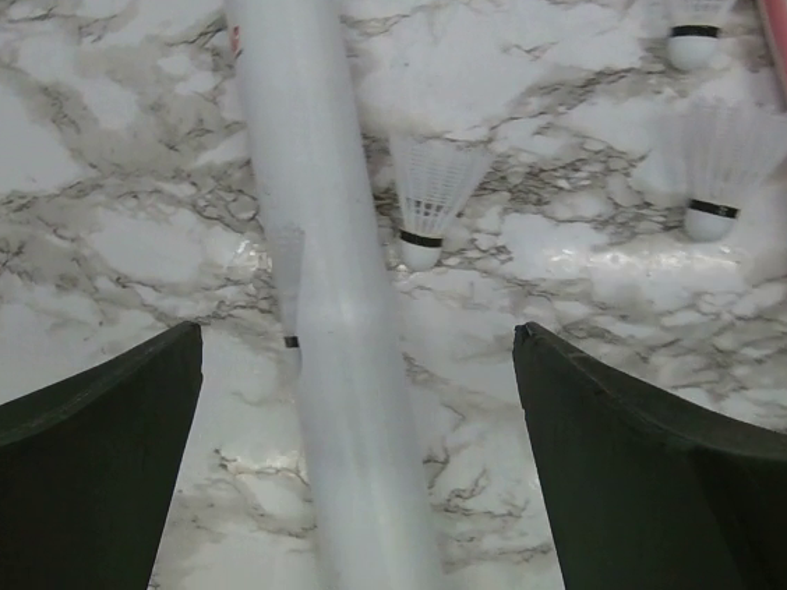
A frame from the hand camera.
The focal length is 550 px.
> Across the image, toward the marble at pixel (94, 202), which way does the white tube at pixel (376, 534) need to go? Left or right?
Left.
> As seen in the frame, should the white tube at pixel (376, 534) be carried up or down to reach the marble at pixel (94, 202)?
Up.
